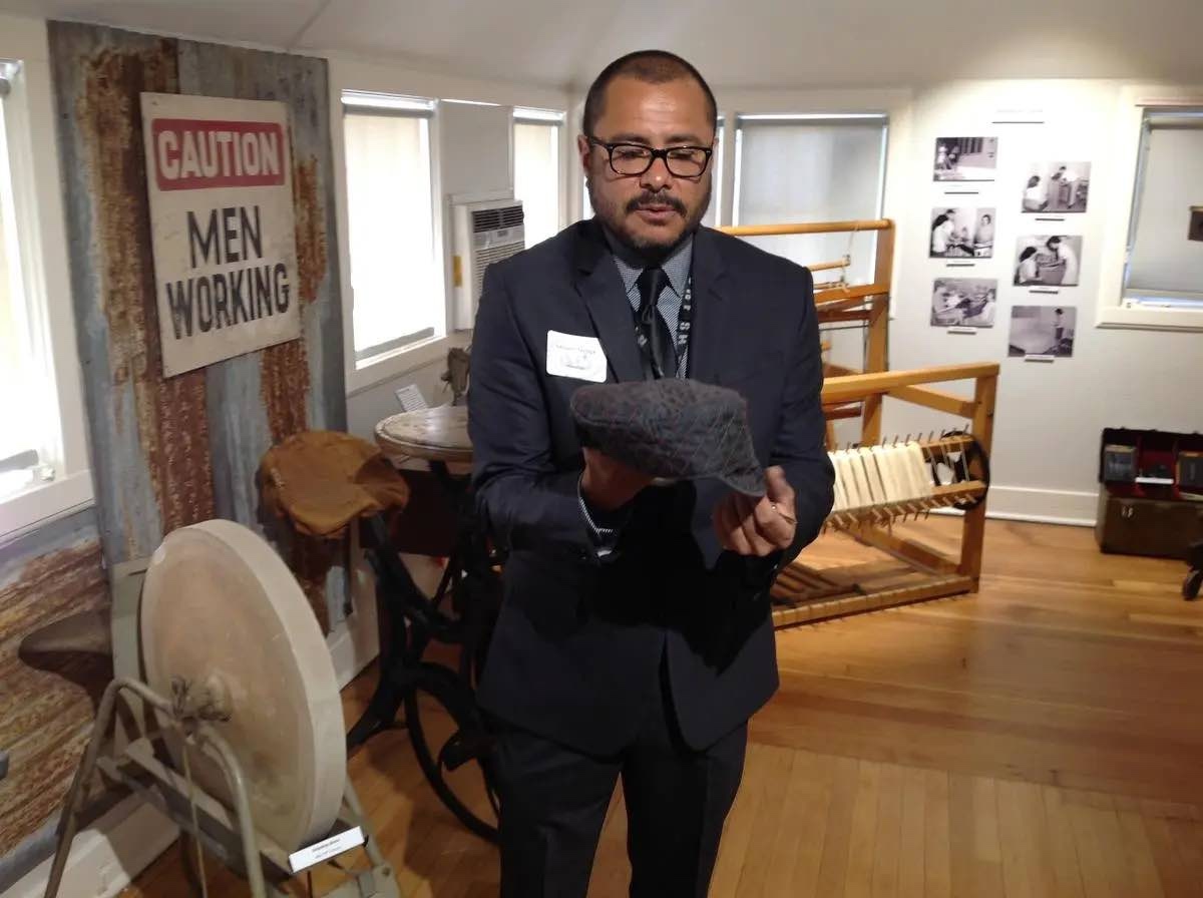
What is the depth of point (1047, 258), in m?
4.39
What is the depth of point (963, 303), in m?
4.50
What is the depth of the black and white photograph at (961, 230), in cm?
443.8
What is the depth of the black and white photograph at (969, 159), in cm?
436.7
